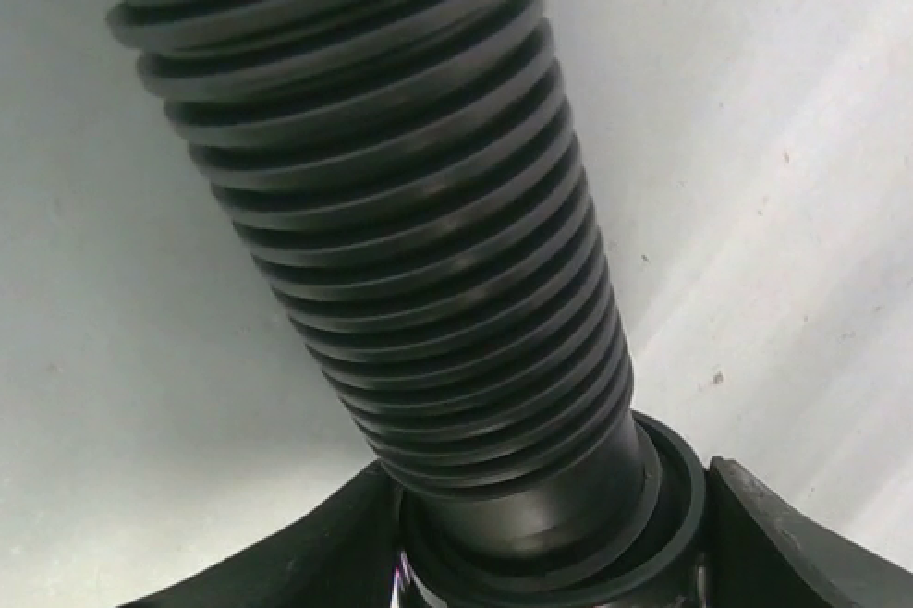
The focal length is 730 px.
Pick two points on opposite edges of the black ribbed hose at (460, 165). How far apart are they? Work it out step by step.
Real size: about 4.1 cm
Opposite edges: (271, 283), (564, 101)
Size in pixels = sqrt((564 - 271)^2 + (283 - 101)^2) = 345 px
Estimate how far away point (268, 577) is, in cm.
8.9
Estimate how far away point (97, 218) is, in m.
0.098
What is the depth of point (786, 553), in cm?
9.6
